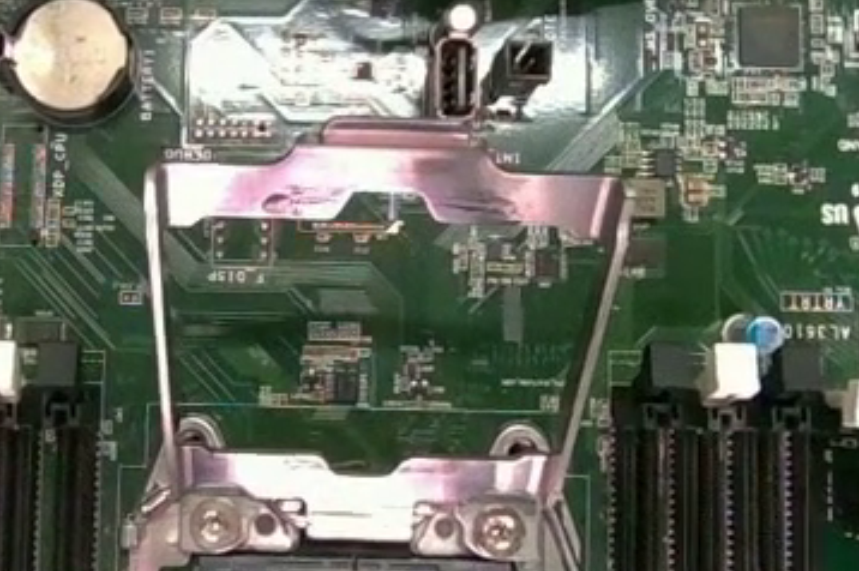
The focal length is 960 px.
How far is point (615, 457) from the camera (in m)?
0.160
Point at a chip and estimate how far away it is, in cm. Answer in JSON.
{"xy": [766, 27], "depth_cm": 16.8}
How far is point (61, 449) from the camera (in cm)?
16.0
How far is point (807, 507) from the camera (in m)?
0.155
